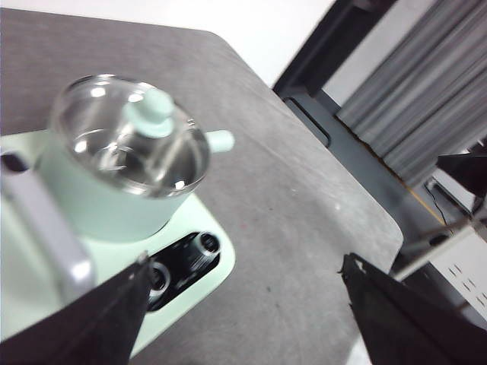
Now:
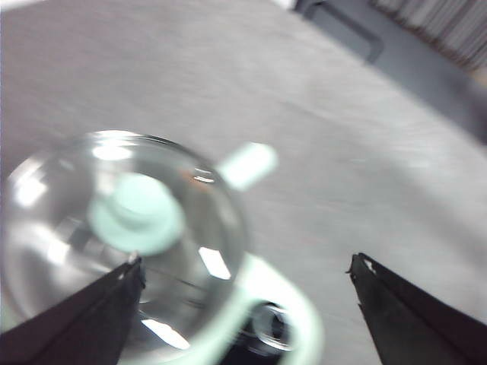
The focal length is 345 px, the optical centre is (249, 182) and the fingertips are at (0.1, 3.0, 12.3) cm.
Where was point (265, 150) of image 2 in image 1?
[231, 137]
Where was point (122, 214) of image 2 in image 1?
[144, 107]
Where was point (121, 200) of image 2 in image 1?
[145, 101]
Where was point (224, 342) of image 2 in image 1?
[166, 241]
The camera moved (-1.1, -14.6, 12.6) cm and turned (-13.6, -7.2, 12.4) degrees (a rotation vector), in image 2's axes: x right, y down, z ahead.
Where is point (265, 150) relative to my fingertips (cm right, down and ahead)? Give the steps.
In image 1: (231, 137)
Lens distortion: small
Corrected for the turn = (231, 137) rotated by (13.6, 7.2, -12.4) degrees = (255, 50)
Disparity in y = 50 - 150 = -100 px
Pixels from centre = 50 - 182 = -132 px
Depth = (focal length × move down - pixels from centre × move ahead) / disparity = (345 × (-14.6) - (-132) × 12.6) / (-100) = (-5037 - (-1663.2)) / (-100) = -3373.8 / (-100) = 33.7 cm
Right of the camera = (x - centre x) × depth / focal length = (265 - 249) × 33.7 / 345 = 1.6 cm
Down from the camera = (y - centre y) × depth / focal length = (150 - 182) × 33.7 / 345 = -3.1 cm
From the fingertips = (right, down, depth) - fingertips = (1.6, -3.1, 33.7) - (0.1, 3.0, 12.3) = (1.5, -6.1, 21.4) cm
Between the fingers? no
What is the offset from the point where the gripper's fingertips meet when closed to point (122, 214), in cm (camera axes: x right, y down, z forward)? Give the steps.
In image 1: (144, 107)
Lens distortion: small
Corrected for the turn = (144, 107) rotated by (13.6, 7.2, -12.4) degrees = (161, 41)
Disparity in y = 41 - 214 = -173 px
Pixels from centre = 41 - 182 = -141 px
Depth = (focal length × move down - pixels from centre × move ahead) / disparity = (345 × (-14.6) - (-141) × 12.6) / (-173) = (-5037 - (-1776.6)) / (-173) = -3260.4 / (-173) = 18.8 cm
Right of the camera = (x - centre x) × depth / focal length = (122 - 249) × 18.8 / 345 = -6.9 cm
Down from the camera = (y - centre y) × depth / focal length = (214 - 182) × 18.8 / 345 = 1.7 cm
From the fingertips = (right, down, depth) - fingertips = (-6.9, 1.7, 18.8) - (0.1, 3.0, 12.3) = (-7.0, -1.3, 6.5) cm
Between the fingers? no
